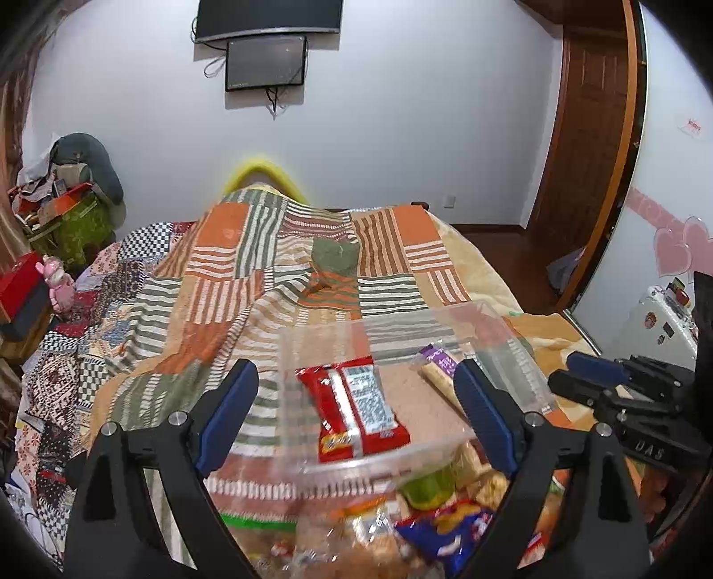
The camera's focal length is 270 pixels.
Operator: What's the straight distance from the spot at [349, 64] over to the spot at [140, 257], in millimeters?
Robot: 1327
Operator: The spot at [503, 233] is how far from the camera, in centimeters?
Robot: 207.4
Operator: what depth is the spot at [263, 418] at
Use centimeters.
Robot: 27.0
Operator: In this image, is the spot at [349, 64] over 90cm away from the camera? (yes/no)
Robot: yes
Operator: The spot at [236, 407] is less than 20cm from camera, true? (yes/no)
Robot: yes
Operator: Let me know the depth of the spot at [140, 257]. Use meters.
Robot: 0.717
